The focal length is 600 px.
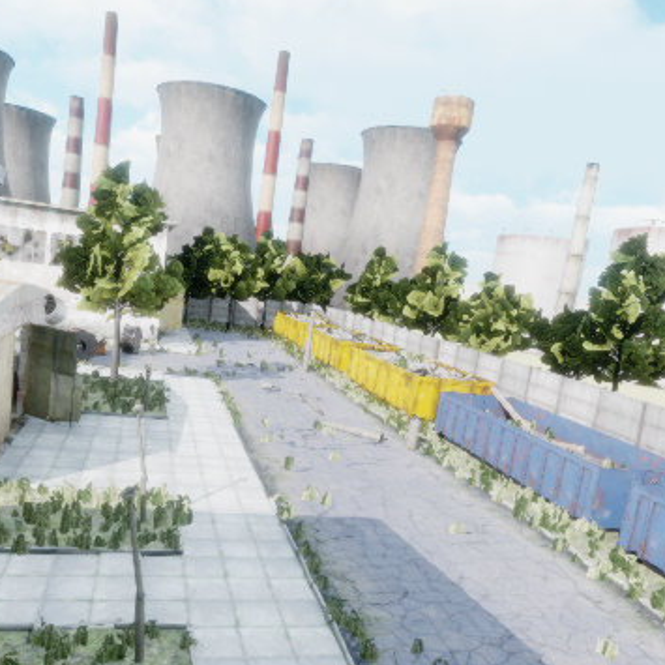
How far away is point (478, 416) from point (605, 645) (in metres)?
15.1

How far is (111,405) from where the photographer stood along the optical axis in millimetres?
27448

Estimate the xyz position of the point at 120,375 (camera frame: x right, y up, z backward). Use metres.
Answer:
(-12.34, -2.56, -33.78)

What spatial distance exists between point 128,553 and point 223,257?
177 ft

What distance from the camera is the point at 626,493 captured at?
2106cm

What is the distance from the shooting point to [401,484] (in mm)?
22887

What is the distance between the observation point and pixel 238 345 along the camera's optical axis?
55.7 meters

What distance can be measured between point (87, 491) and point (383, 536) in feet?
29.0

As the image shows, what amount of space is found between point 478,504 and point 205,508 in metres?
10.1

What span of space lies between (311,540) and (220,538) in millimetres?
2629

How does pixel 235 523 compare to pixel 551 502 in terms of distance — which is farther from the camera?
pixel 551 502

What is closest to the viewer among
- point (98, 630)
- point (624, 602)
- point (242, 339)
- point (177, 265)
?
point (98, 630)

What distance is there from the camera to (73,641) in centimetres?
1048

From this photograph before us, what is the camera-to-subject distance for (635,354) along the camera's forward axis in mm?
33249

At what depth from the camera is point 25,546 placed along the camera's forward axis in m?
13.4

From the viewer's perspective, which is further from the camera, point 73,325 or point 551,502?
point 73,325

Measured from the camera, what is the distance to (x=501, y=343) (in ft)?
142

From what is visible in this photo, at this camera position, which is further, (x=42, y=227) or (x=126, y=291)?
(x=42, y=227)

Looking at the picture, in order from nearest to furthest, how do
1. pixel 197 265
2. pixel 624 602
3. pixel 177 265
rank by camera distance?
1. pixel 624 602
2. pixel 177 265
3. pixel 197 265

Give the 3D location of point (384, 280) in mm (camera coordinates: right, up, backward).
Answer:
(5655, 5698, -68763)

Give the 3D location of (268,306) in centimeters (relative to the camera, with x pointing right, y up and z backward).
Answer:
(-822, 308, -7503)

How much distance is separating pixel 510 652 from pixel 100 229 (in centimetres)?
2779

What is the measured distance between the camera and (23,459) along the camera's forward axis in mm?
19267
